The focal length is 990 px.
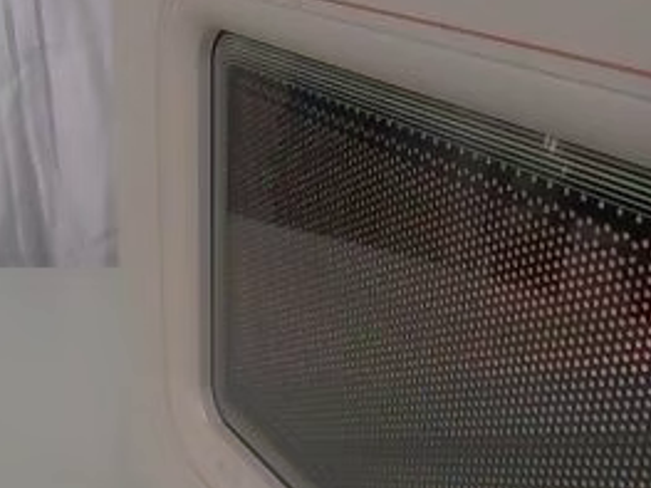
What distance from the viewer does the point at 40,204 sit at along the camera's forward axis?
2.233 ft

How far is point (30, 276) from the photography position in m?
0.606

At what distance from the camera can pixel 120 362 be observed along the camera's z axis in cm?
49.8

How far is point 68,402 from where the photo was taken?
0.462 m

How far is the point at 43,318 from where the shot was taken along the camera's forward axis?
54.6cm

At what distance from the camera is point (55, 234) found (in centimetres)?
69.0

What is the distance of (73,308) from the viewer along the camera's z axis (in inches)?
22.11

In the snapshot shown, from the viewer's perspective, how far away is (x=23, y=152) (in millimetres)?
666
